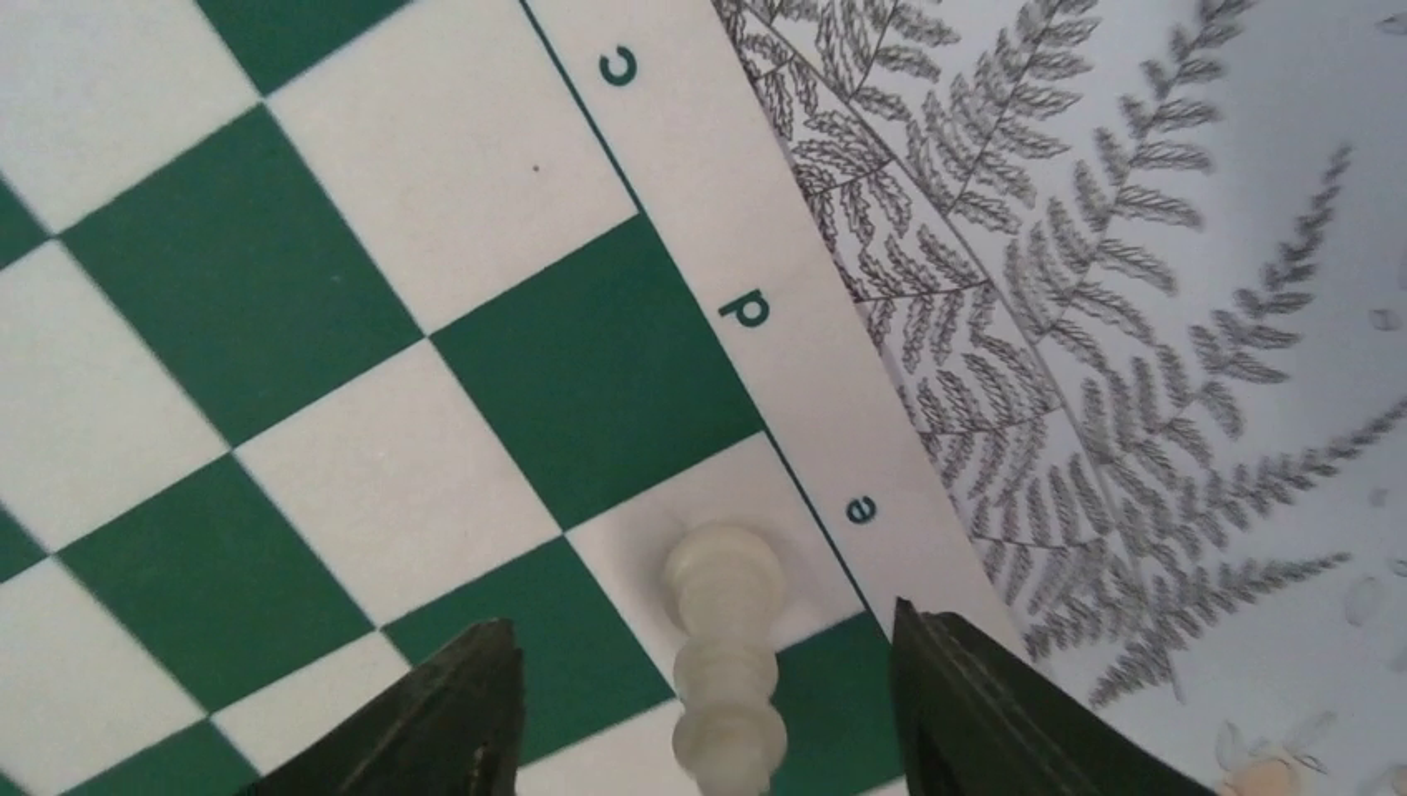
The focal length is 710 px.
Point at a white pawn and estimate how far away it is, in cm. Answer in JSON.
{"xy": [725, 581], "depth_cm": 10.8}
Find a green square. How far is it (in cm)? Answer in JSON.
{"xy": [588, 360], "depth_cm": 10.6}
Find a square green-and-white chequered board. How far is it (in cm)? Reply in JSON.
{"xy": [389, 405], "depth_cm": 10.8}
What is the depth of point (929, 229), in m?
0.10
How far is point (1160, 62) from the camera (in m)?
0.10
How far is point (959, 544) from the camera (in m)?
0.12
